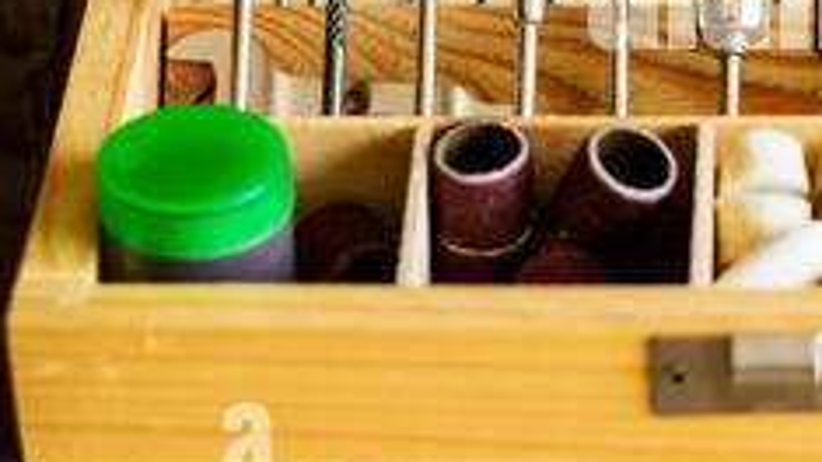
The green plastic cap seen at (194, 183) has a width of 24 mm.
